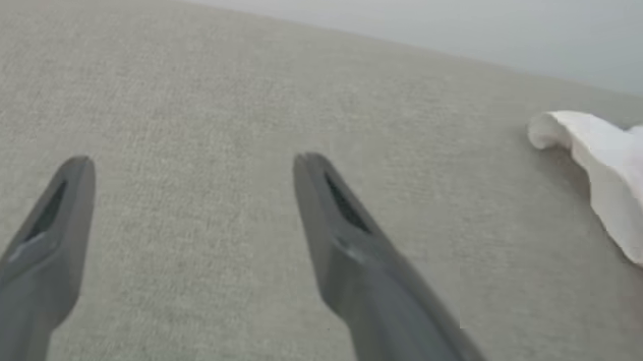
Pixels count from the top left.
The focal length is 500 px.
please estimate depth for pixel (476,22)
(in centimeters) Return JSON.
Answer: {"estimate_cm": 60}
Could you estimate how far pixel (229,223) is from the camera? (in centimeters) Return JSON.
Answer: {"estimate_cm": 25}
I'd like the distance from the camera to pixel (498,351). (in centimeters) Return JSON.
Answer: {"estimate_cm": 25}
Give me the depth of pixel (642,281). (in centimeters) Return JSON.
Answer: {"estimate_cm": 30}
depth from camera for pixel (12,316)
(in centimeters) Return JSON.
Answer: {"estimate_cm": 7}
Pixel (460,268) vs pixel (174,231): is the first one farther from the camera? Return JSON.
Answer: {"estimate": true}
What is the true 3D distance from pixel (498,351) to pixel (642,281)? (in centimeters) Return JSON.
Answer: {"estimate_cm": 10}
